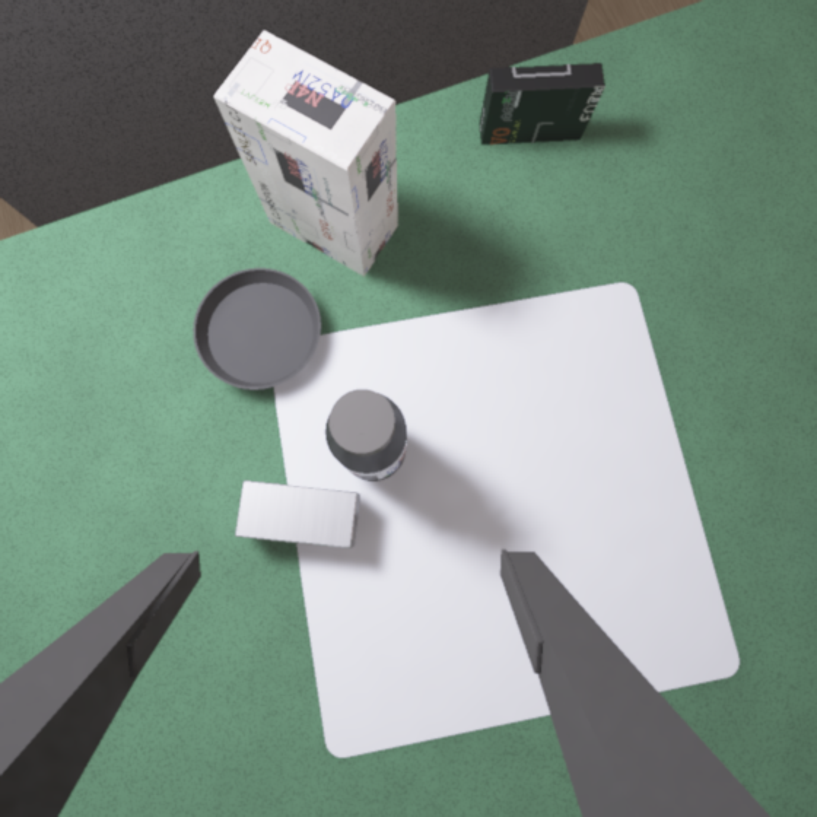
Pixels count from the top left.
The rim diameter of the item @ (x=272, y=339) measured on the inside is 78 millimeters.
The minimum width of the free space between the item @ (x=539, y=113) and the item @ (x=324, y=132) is 85 millimeters.
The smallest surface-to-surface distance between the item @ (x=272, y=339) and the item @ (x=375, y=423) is 44 millimeters.
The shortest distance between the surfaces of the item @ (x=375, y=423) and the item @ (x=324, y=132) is 95 millimeters.
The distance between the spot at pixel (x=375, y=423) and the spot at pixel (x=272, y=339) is 142 millimeters.
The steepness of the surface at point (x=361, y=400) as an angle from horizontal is 0 degrees.
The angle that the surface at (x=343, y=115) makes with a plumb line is 90 degrees.
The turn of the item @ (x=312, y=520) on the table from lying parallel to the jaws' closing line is 6 degrees.
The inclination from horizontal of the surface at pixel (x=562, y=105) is 90 degrees.
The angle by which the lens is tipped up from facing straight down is 11 degrees.
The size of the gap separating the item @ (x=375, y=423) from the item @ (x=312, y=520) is 9 millimeters.
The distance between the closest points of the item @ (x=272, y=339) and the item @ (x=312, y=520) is 57 millimeters.
